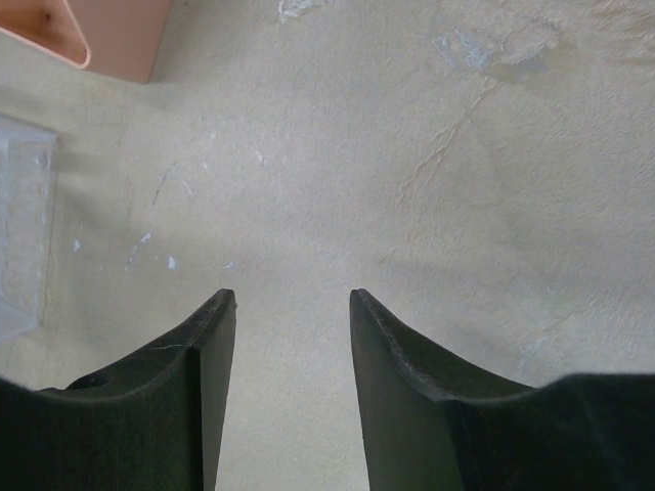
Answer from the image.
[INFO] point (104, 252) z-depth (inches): 10
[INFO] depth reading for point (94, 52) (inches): 8
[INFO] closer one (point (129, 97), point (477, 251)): point (477, 251)
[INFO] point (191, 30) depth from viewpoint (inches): 9
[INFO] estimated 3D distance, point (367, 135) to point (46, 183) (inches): 8
